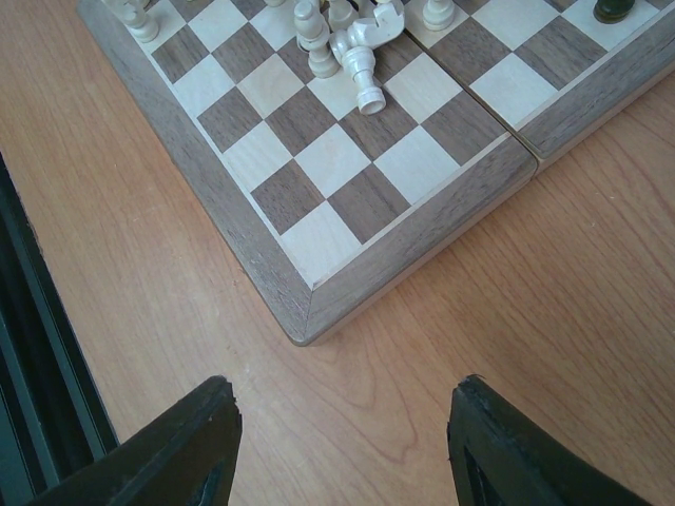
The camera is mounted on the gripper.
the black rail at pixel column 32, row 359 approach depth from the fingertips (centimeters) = 13
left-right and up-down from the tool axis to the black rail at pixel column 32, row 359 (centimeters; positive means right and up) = -20, -10
